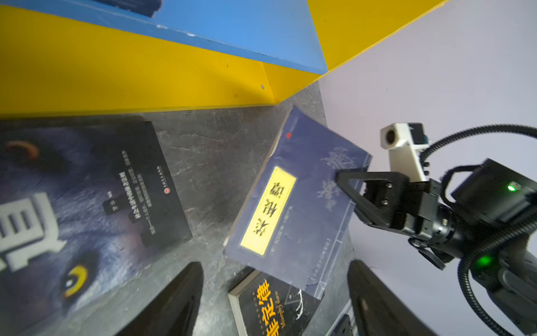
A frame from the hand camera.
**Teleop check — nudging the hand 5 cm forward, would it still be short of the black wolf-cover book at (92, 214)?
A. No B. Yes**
B. Yes

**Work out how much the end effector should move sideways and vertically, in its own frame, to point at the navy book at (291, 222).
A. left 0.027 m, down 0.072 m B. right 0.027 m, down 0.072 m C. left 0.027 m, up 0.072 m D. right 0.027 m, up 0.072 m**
B. right 0.027 m, down 0.072 m

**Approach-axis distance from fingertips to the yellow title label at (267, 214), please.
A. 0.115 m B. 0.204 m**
A. 0.115 m

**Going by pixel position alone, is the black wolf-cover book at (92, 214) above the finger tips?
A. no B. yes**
B. yes

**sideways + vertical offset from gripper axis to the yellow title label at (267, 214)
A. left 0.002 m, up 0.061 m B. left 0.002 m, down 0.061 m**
B. left 0.002 m, down 0.061 m

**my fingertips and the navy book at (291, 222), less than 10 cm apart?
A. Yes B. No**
B. No

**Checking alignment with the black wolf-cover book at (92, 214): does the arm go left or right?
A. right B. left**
B. left

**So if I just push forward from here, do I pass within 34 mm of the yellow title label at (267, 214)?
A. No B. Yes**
A. No

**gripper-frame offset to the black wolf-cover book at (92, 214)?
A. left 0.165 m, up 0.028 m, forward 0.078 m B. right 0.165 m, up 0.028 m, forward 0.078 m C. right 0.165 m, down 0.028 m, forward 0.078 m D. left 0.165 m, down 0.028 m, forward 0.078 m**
D. left 0.165 m, down 0.028 m, forward 0.078 m

